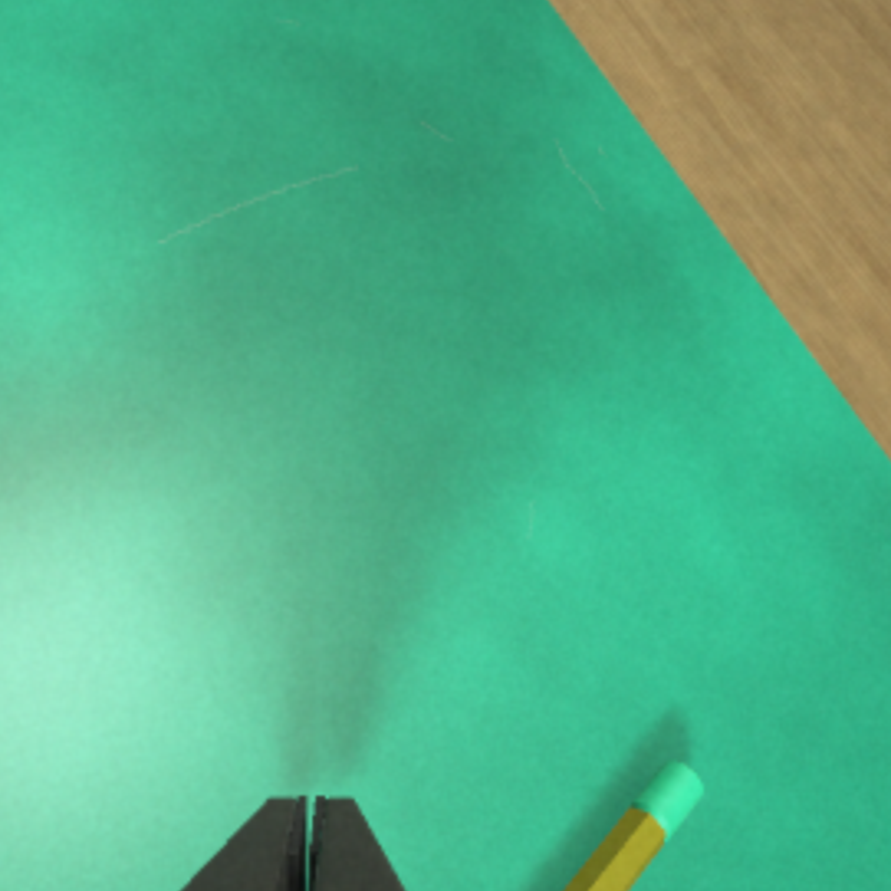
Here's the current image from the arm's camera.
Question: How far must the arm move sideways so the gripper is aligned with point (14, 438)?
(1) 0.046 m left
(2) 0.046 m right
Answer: 1

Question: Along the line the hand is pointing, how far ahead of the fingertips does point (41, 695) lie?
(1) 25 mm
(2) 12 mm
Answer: 2

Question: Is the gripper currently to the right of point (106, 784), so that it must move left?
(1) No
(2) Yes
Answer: 2

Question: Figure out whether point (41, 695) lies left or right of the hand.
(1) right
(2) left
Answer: 2

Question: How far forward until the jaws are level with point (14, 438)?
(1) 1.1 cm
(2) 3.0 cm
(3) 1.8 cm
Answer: 2

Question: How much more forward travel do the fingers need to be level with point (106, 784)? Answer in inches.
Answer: 0.4 in

